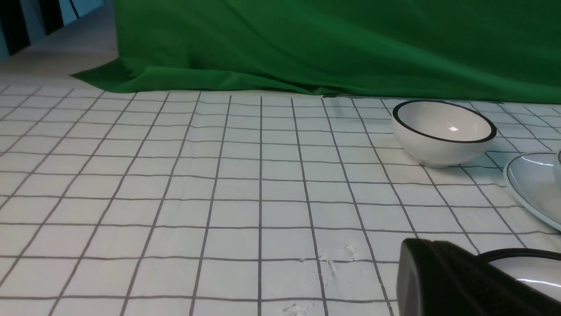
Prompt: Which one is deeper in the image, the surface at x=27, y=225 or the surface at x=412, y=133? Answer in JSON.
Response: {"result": "surface at x=412, y=133"}

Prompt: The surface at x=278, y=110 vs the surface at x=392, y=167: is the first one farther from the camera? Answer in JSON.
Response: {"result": true}

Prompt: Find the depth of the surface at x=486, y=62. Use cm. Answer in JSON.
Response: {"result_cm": 63.6}

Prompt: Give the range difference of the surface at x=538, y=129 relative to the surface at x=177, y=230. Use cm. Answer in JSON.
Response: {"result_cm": 22.5}

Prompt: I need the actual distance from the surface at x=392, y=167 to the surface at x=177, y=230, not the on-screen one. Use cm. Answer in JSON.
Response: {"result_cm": 25.4}

